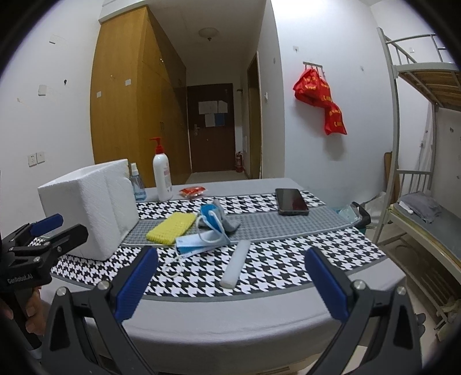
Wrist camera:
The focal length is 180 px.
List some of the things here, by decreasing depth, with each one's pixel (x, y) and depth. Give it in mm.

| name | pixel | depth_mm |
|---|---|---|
| red fire extinguisher | [239, 166] | 3868 |
| wooden wardrobe | [138, 92] | 1253 |
| red plastic bag | [311, 89] | 1090 |
| clear spray bottle | [140, 194] | 548 |
| red snack packet | [192, 192] | 534 |
| white pump bottle | [162, 174] | 499 |
| black smartphone | [290, 202] | 455 |
| yellow sponge | [166, 232] | 335 |
| blue face mask | [188, 246] | 292 |
| white foam box | [100, 198] | 258 |
| white cylindrical stick | [230, 277] | 228 |

